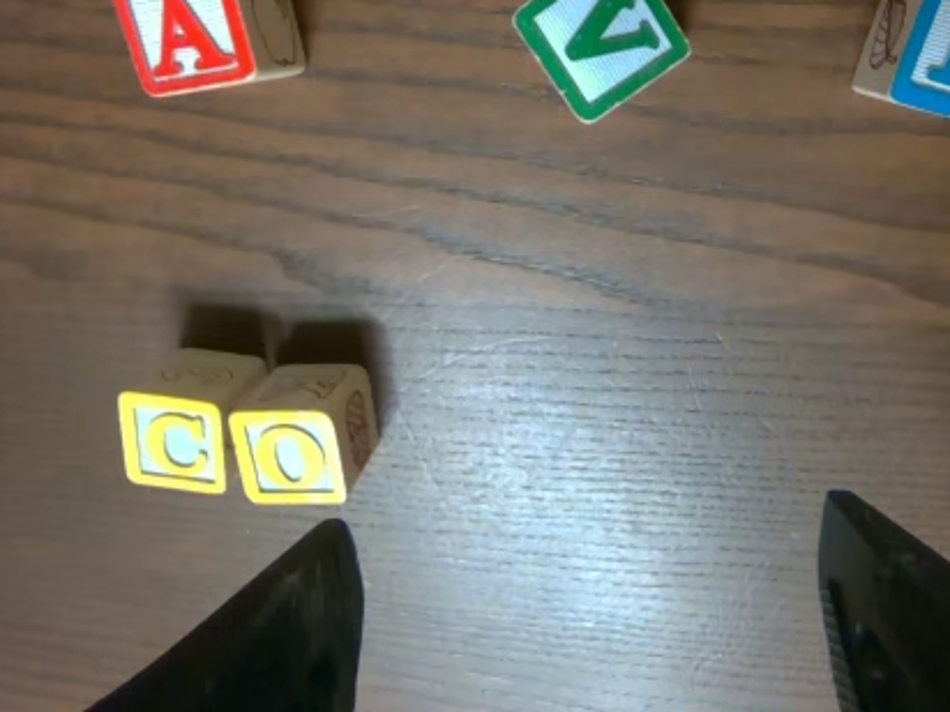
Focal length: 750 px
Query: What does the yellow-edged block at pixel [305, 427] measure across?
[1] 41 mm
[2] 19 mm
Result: 1
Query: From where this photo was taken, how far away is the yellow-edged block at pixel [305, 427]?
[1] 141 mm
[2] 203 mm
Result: 2
